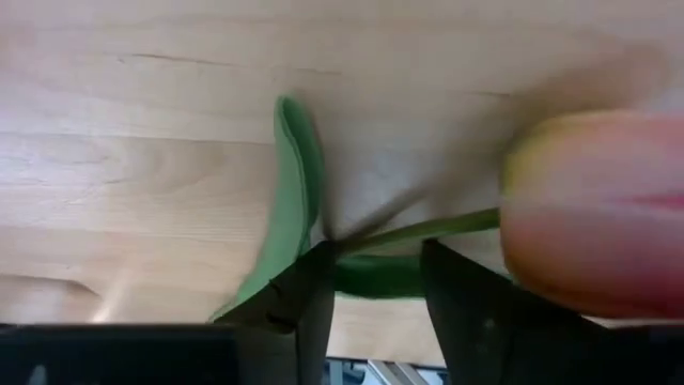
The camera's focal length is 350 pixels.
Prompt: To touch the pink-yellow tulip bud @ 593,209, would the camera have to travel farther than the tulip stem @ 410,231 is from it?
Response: no

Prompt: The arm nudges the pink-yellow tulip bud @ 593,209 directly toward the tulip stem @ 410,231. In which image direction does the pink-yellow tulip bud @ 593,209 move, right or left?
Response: left

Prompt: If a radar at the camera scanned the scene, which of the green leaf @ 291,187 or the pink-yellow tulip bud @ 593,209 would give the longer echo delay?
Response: the green leaf

